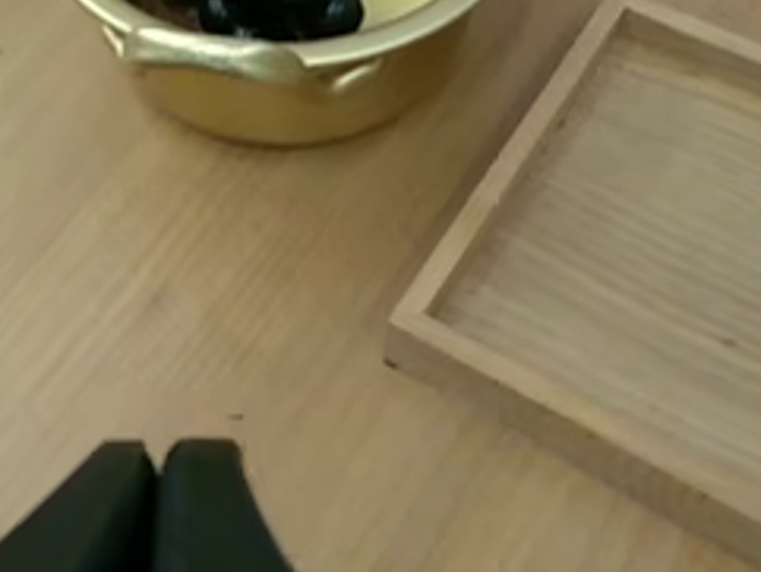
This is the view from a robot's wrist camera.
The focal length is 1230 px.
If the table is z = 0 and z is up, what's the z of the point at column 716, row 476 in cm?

1.9

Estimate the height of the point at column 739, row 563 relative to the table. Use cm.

0.0

